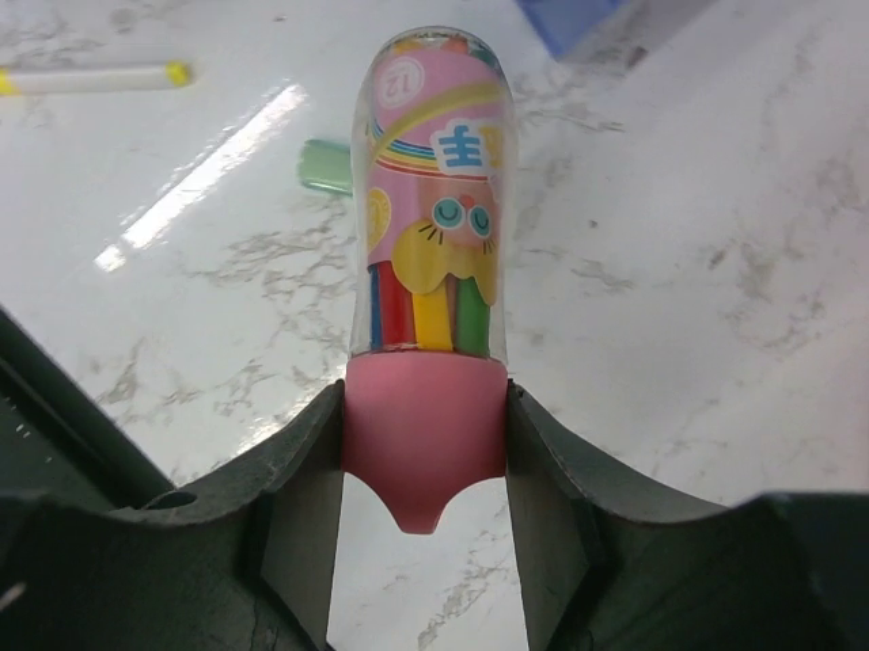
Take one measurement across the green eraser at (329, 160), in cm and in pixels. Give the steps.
Actual size: about 2.6 cm
Edge pixels: (323, 189), (333, 143)
Size in the image = sqrt((333 - 323)^2 + (189 - 143)^2) = 47 px
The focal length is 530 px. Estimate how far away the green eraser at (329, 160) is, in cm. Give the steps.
Distance from the camera = focal length * actual size / size in the image = 530 * 2.6 / 47 = 29.3 cm
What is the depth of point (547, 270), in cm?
32.2
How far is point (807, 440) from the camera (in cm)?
34.9
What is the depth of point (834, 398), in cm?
34.4
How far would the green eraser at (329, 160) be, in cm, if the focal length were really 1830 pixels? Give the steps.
Distance from the camera = focal length * actual size / size in the image = 1830 * 2.6 / 47 = 101.2 cm
